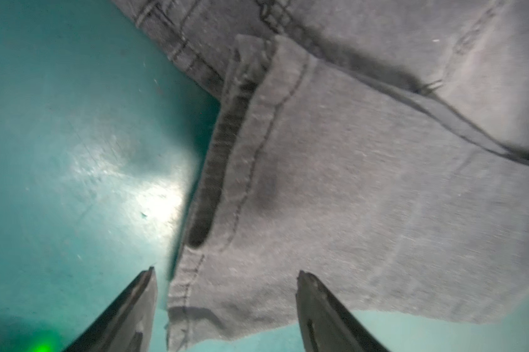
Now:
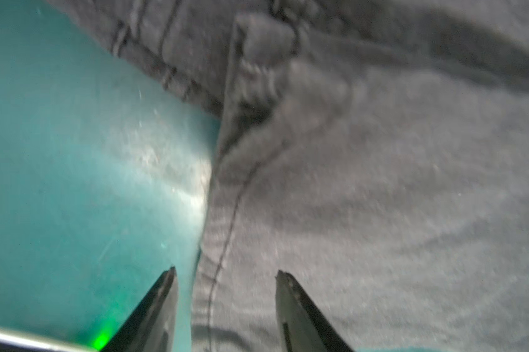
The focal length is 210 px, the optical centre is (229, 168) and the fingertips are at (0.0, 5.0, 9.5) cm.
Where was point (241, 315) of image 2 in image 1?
[215, 295]
